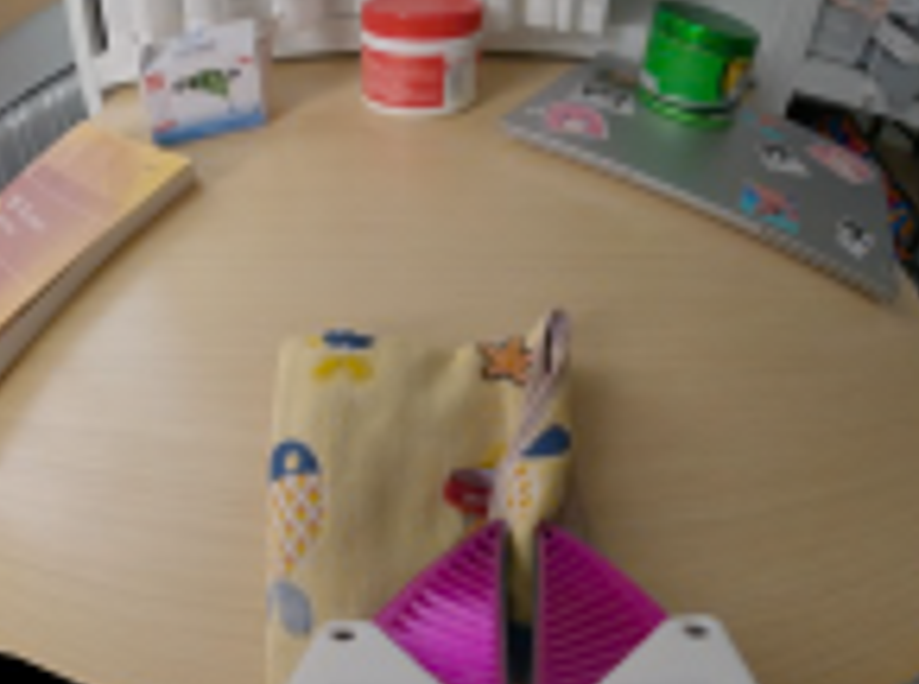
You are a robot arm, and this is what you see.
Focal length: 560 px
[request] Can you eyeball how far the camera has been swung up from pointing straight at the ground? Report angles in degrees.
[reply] about 40°
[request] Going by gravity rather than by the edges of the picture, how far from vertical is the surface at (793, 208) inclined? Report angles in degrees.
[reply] about 89°
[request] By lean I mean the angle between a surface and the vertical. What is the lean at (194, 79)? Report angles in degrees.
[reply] about 12°
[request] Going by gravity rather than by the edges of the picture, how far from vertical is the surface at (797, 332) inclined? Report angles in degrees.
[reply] about 90°
